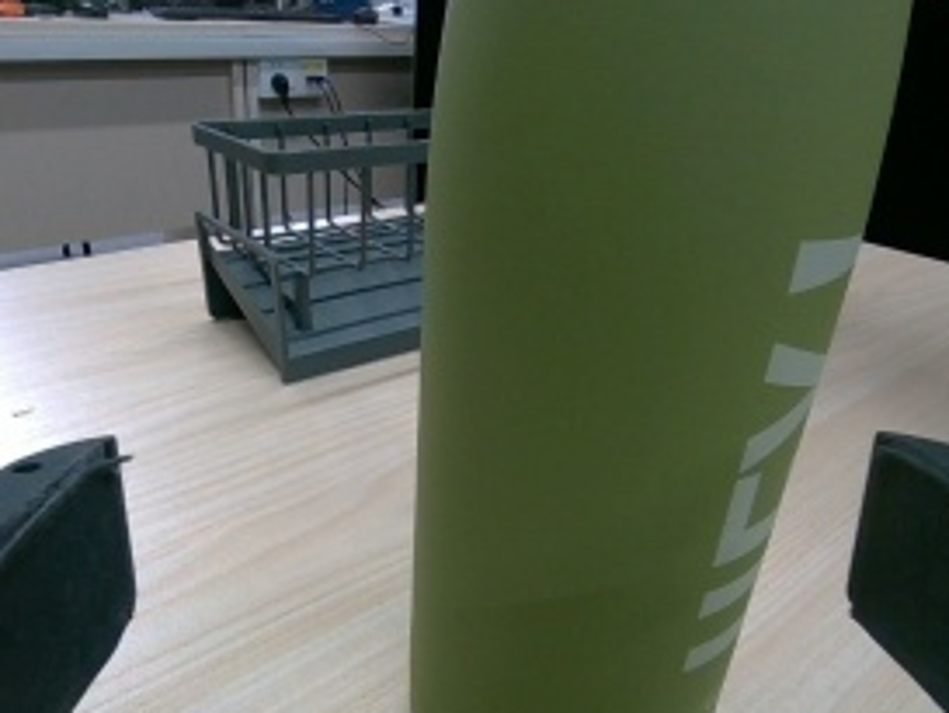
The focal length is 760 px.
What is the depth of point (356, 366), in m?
0.371
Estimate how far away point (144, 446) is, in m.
0.298
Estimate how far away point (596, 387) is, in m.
0.108
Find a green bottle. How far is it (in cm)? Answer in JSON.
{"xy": [658, 119], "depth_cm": 9.2}
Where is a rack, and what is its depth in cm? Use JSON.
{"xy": [300, 297], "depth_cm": 35.8}
